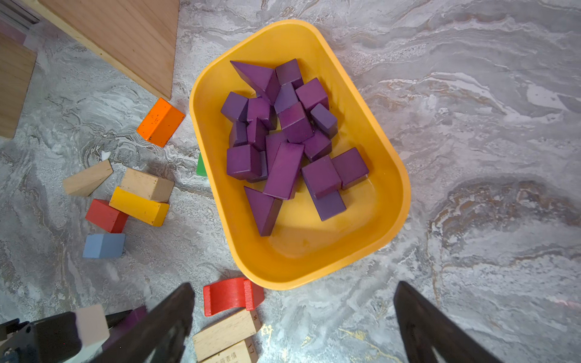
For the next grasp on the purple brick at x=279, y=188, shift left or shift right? Left.
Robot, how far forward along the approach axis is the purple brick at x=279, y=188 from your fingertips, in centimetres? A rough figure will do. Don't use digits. Thirteen centimetres.
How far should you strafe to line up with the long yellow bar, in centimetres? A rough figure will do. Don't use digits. Nineteen centimetres left.
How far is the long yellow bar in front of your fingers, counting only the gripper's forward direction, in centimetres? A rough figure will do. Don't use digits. Seventeen centimetres.
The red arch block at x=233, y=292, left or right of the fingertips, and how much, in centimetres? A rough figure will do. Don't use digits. Seven centimetres left.
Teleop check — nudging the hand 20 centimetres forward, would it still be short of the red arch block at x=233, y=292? Nope.
